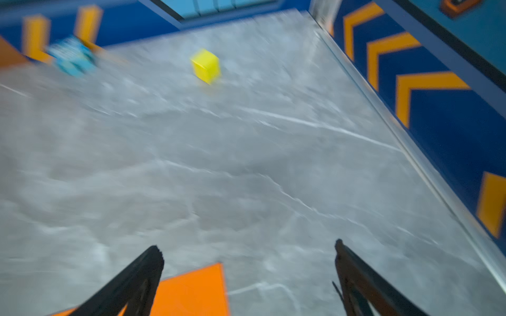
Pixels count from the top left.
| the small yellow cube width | 1.7 in. |
